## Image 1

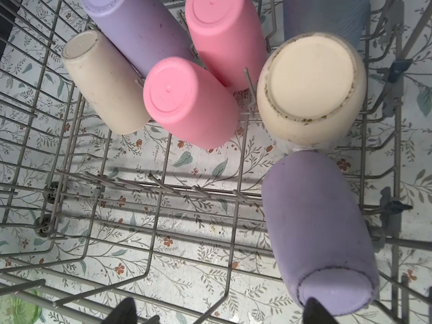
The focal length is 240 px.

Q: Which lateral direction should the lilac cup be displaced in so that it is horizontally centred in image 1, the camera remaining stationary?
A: Left
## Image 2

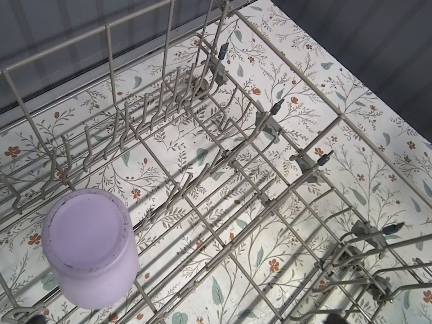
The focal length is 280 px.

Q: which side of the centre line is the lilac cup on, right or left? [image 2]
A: Left
